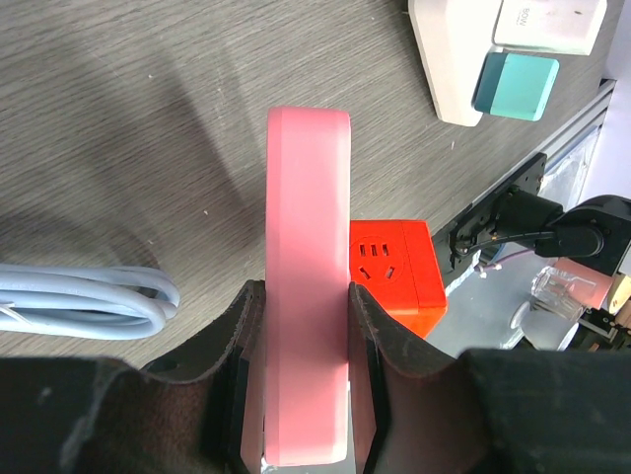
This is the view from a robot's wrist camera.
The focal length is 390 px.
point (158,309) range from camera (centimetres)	18
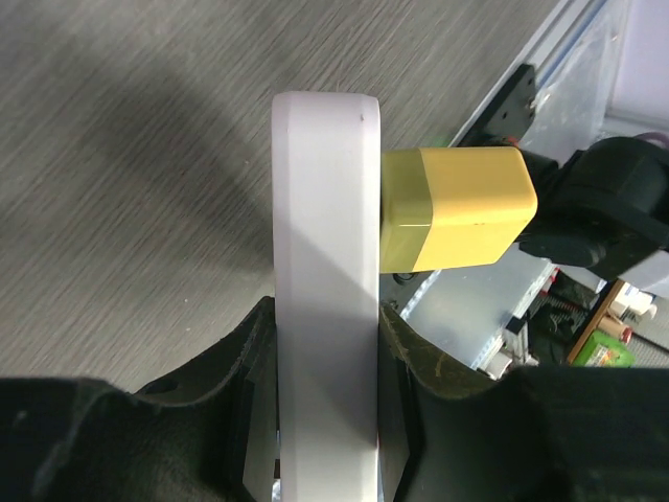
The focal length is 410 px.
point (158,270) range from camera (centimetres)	19
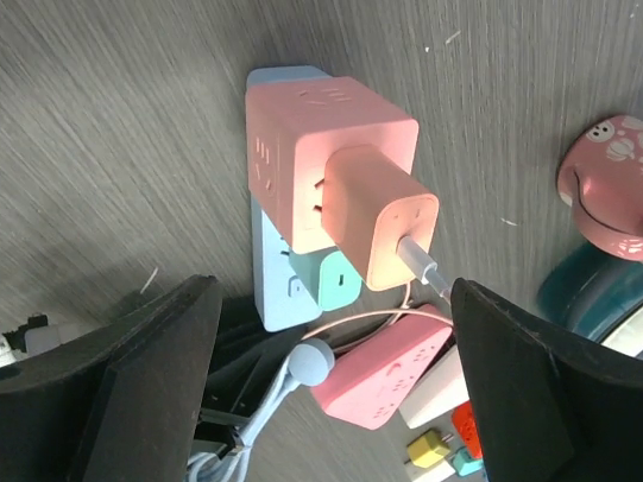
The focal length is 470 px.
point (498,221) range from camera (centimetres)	39
